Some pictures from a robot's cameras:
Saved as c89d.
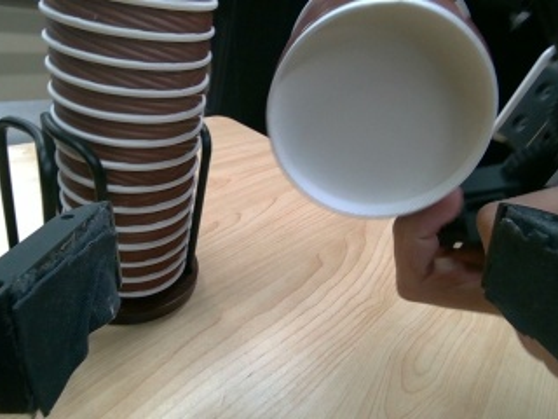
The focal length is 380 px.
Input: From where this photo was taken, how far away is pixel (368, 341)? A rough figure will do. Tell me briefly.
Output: Looks like 0.30 metres.
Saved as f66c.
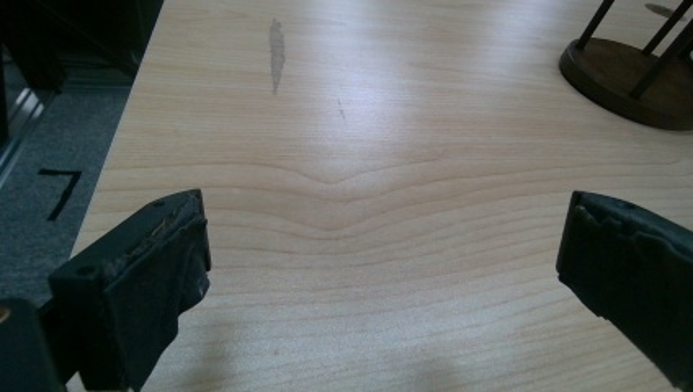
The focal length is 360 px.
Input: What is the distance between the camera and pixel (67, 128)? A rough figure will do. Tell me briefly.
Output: Depth: 0.99 metres.
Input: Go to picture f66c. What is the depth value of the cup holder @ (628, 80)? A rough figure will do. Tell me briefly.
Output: About 0.25 metres from the camera.
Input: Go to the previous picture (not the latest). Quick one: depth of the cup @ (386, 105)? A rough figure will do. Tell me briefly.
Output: About 0.13 metres.
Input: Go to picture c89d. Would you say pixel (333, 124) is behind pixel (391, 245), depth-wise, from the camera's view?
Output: No
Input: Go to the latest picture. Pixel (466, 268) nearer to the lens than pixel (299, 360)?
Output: No
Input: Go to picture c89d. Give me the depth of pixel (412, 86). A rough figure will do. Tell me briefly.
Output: About 0.13 metres.
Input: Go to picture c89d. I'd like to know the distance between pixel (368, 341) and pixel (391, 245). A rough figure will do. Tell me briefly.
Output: Estimated: 0.16 metres.
